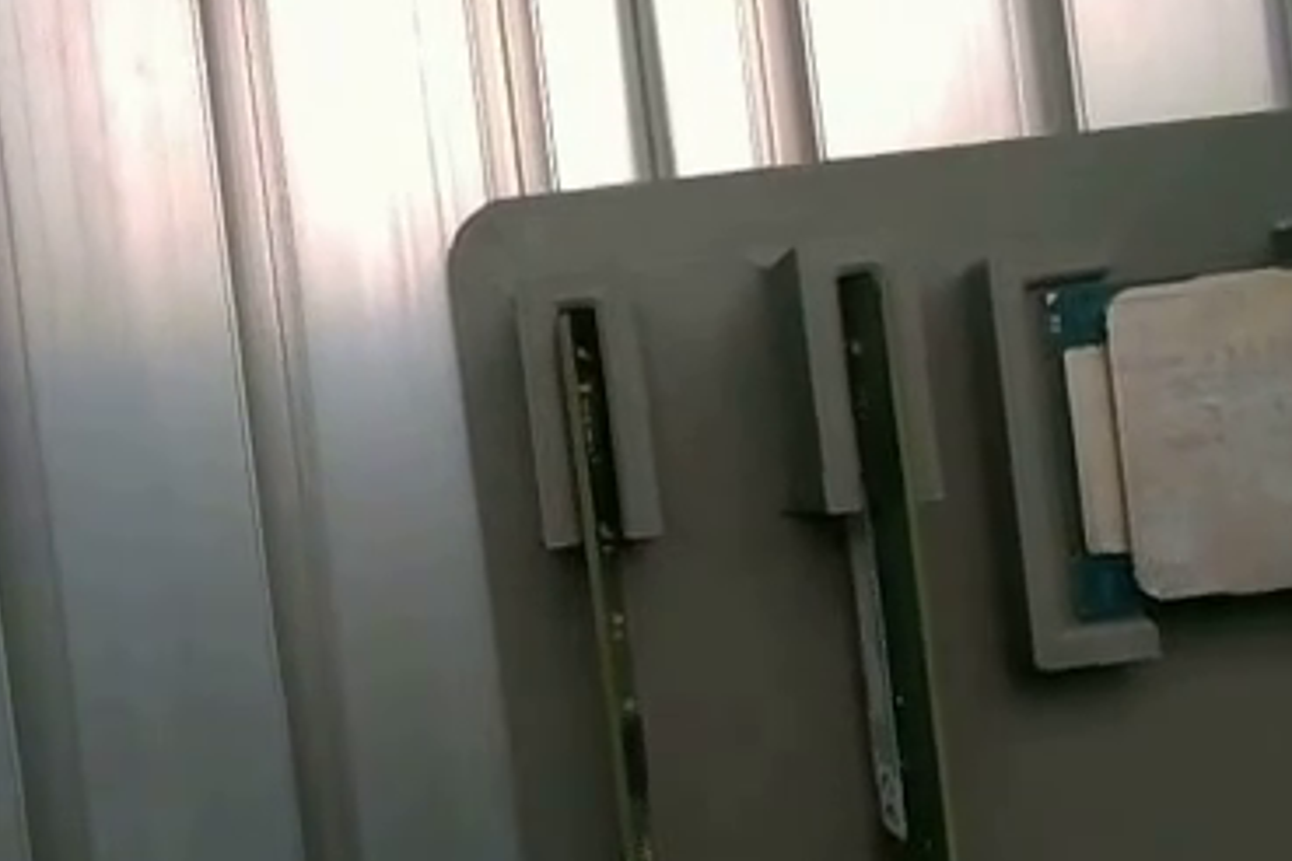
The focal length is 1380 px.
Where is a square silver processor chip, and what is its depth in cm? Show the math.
Location: (1269, 400)
Edge pixels: (1251, 271), (1283, 584)
Size in pixels = sqrt((1283 - 1251)^2 + (584 - 271)^2) = 315 px
Real size ≈ 4.3 cm
Distance = focal length * real size / size in pixels = 1380 * 4.3 / 315 = 18.8 cm
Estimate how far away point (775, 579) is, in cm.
19.8
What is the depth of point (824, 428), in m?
0.18
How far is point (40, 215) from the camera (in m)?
0.20
